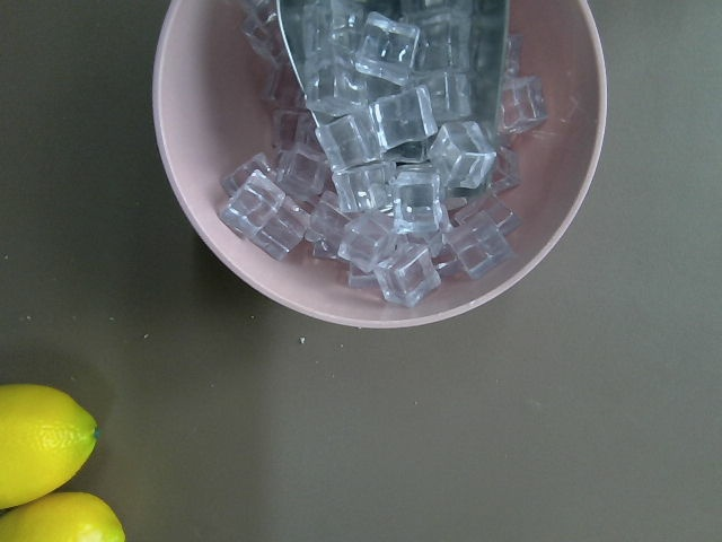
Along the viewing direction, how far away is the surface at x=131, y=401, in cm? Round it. Approx. 34 cm.
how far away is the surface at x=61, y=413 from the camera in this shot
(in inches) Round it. Approx. 12 in.
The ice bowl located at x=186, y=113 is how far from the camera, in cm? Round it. Approx. 25 cm.
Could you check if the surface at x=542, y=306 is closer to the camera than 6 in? No.
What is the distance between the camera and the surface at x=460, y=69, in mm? Approx. 242 mm.
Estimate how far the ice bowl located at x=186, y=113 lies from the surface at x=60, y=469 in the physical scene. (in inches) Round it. Approx. 8 in.
